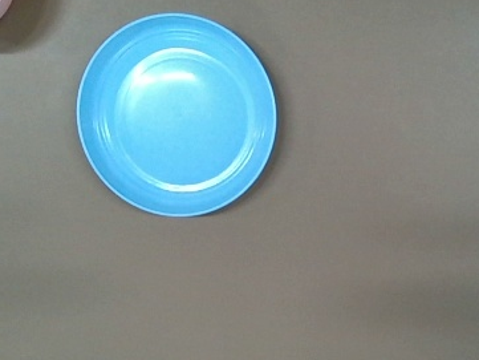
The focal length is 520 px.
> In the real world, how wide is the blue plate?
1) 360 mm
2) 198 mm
2
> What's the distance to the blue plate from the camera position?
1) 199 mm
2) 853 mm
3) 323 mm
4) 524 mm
4
